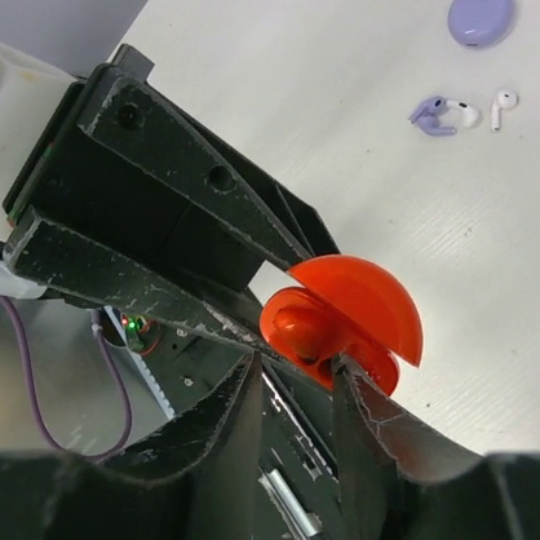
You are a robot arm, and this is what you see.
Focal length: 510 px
(1) To put the lilac earbud at pixel (425, 115) at the image centre by sliding the object itself, should it move right or left?
Solution: left
(2) Which way, left or right, would I slide the gripper in a photo edit to move it toward the lilac earbud at pixel (425, 115)?
Solution: right
